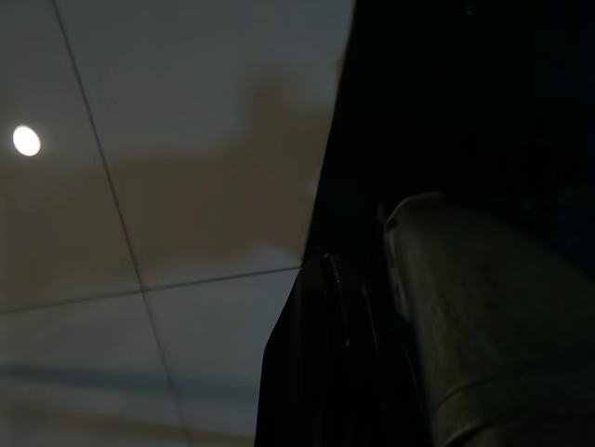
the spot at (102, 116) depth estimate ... 67 cm
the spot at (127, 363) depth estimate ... 81 cm
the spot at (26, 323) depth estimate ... 82 cm
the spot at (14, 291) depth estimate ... 80 cm
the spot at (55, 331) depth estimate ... 81 cm
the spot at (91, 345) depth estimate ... 81 cm
